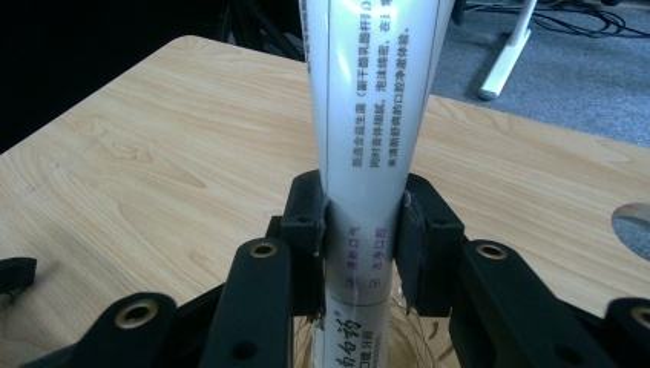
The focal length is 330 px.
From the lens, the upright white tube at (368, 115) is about 0.075 m away.
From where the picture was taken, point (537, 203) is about 0.248 m away.
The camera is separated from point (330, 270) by 0.094 m.
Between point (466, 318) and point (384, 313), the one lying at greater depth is point (384, 313).
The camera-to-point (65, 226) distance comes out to 0.280 m.
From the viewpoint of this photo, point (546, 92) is 1.197 m away.
